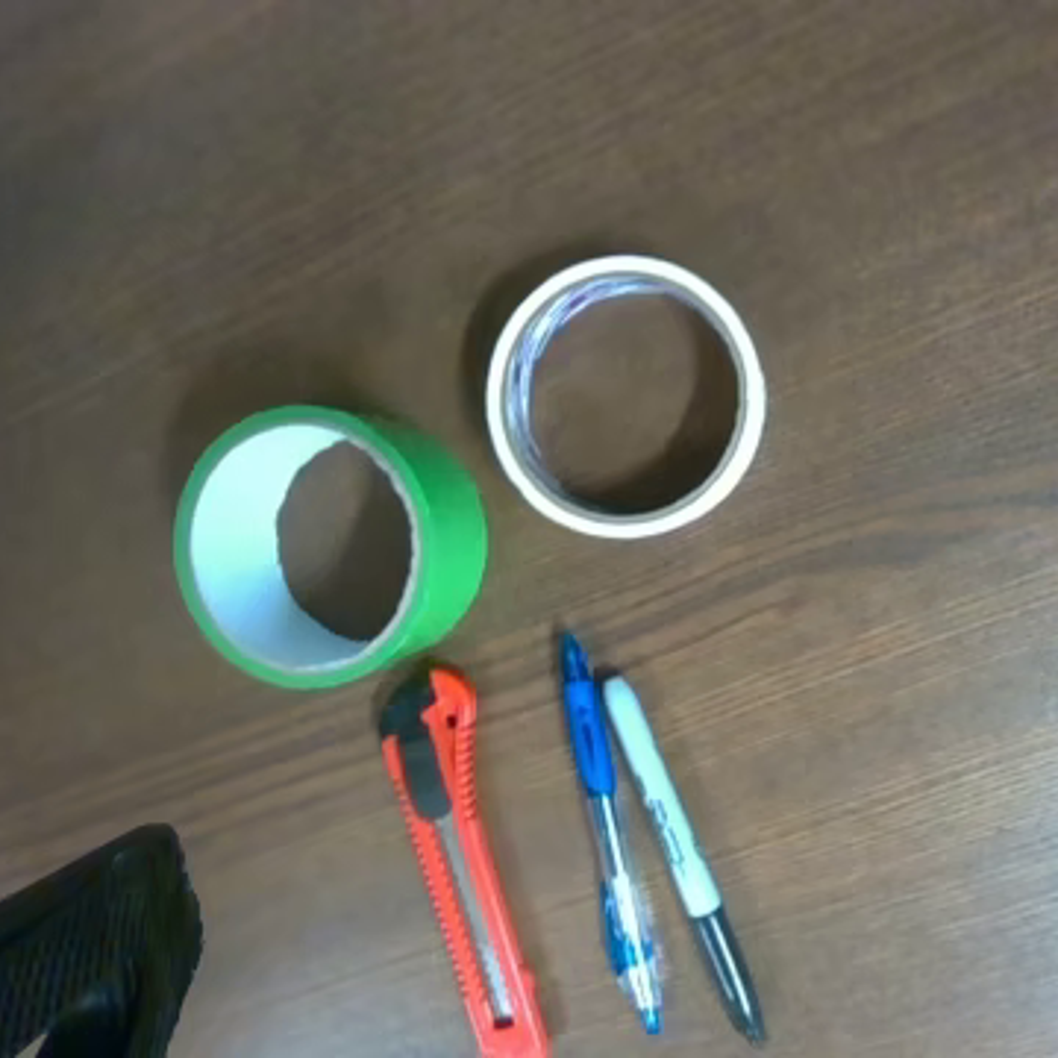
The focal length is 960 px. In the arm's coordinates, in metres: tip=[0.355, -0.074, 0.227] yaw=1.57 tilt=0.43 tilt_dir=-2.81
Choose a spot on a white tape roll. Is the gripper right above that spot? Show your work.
White tape roll: pixel (615, 277)
Going straight down, the gripper lands at: (759, 609)
Gap right in the picture: about -0.048 m
Gap up in the picture: about 0.110 m
Picture right, in the arm's axes = (cos(yaw), sin(yaw)) = (cos(1.57), sin(1.57)) = (0.001, 1.000)
Picture up, in the arm's axes = (-sin(yaw), cos(yaw)) = (-1.000, 0.001)
Move = gap right * picture right + gap up * picture up = -0.048 * (0.001, 1.000) + 0.110 * (-1.000, 0.001) = (-0.110, -0.048) m
Goal = tip + move = (0.355, -0.074) + (-0.110, -0.048) = (0.245, -0.122) m
Length of the move = sqrt((-0.110)^2 + (-0.048)^2) = 0.120 m
Lined up (within 0.02 m)? 0.120 >= 0.02, so no
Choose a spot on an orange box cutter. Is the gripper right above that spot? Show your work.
Orange box cutter: pixel (424, 724)
Going straight down, the gripper lands at: (759, 609)
Gap right in the picture: about -0.118 m
Gap up in the picture: about -0.043 m
Picture right, in the arm's axes = (cos(yaw), sin(yaw)) = (cos(1.57), sin(1.57)) = (0.001, 1.000)
Picture up, in the arm's axes = (-sin(yaw), cos(yaw)) = (-1.000, 0.001)
Move = gap right * picture right + gap up * picture up = -0.118 * (0.001, 1.000) + (-0.043) * (-1.000, 0.001) = (0.043, -0.118) m
Goal = tip + move = (0.355, -0.074) + (0.043, -0.118) = (0.398, -0.192) m
Length of the move = sqrt(0.043^2 + (-0.118)^2) = 0.126 m
Lined up (within 0.02 m)? 0.126 >= 0.02, so no
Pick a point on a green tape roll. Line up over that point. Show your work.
Green tape roll: pixel (257, 621)
Going straight down, the gripper lands at: (759, 609)
Gap right in the picture: about -0.169 m
Gap up in the picture: about -0.005 m
Picture right, in the arm's axes = (cos(yaw), sin(yaw)) = (cos(1.57), sin(1.57)) = (0.001, 1.000)
Picture up, in the arm's axes = (-sin(yaw), cos(yaw)) = (-1.000, 0.001)
Move = gap right * picture right + gap up * picture up = -0.169 * (0.001, 1.000) + (-0.005) * (-1.000, 0.001) = (0.005, -0.169) m
Goal = tip + move = (0.355, -0.074) + (0.005, -0.169) = (0.360, -0.243) m
Length of the move = sqrt(0.005^2 + (-0.169)^2) = 0.169 m
Lined up before the move (within 0.02 m)? 0.169 >= 0.02, so no
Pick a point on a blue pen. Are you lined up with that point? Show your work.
Blue pen: pixel (621, 900)
Going straight down, the gripper lands at: (759, 609)
Gap right in the picture: about -0.047 m
Gap up in the picture: about -0.104 m
Picture right, in the arm's axes = (cos(yaw), sin(yaw)) = (cos(1.57), sin(1.57)) = (0.001, 1.000)
Picture up, in the arm's axes = (-sin(yaw), cos(yaw)) = (-1.000, 0.001)
Move = gap right * picture right + gap up * picture up = -0.047 * (0.001, 1.000) + (-0.104) * (-1.000, 0.001) = (0.104, -0.047) m
Goal = tip + move = (0.355, -0.074) + (0.104, -0.047) = (0.459, -0.121) m
Length of the move = sqrt(0.104^2 + (-0.047)^2) = 0.114 m
Lined up (within 0.02 m)? 0.114 >= 0.02, so no
